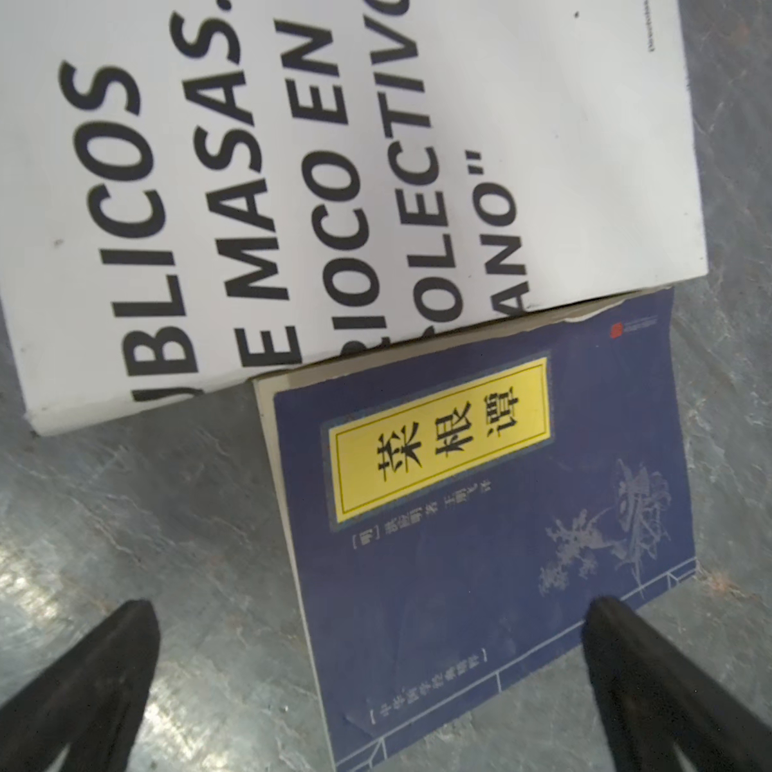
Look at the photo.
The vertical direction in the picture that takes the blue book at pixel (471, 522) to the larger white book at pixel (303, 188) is up.
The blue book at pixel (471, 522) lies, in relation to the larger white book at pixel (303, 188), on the right side of it in the image.
